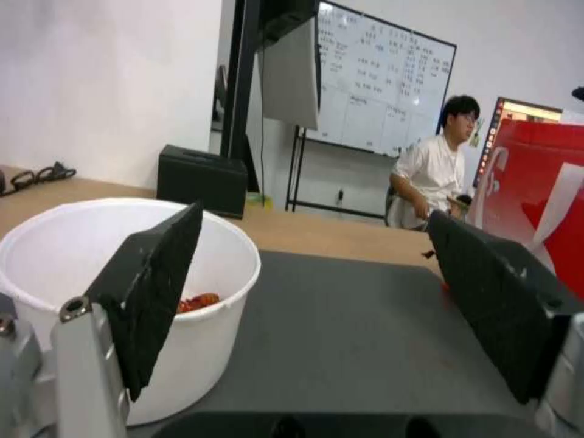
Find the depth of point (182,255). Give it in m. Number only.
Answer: 0.112
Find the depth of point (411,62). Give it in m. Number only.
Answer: 3.020
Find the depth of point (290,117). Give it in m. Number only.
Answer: 1.999
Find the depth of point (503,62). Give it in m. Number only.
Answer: 3.269
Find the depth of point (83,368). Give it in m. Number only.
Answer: 0.065
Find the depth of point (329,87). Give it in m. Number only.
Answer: 2.889
